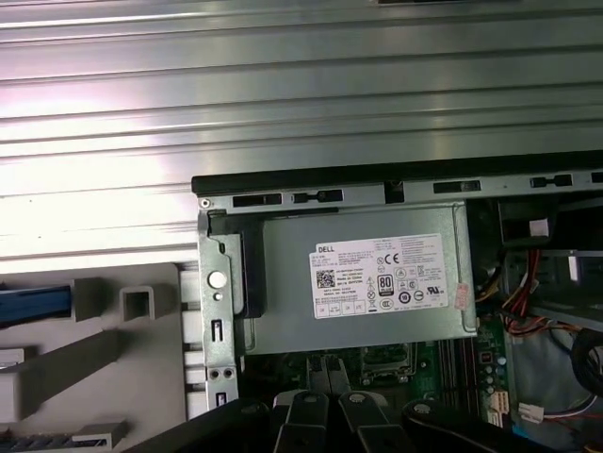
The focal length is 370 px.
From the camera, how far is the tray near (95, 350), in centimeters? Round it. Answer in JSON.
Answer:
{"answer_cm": 32}
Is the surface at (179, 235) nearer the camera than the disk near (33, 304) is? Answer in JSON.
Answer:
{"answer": false}
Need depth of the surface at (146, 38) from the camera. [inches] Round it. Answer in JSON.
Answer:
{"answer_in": 15}
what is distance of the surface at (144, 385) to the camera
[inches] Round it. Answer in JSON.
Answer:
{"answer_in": 14}
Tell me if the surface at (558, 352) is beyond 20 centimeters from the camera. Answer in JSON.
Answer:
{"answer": true}
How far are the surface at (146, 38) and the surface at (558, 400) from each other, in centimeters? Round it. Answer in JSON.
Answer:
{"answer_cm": 55}
